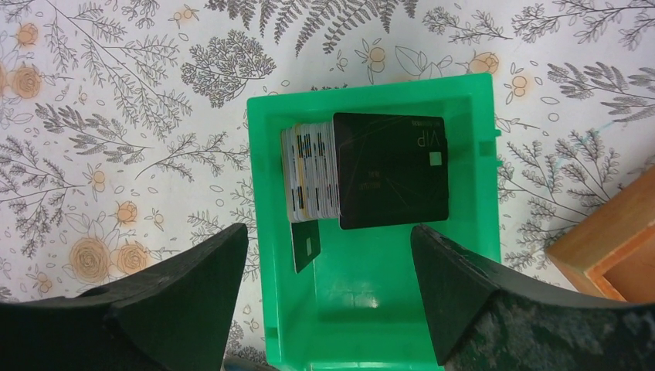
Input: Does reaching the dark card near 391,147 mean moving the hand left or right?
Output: right
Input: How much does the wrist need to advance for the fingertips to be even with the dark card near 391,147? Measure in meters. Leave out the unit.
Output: 0.059
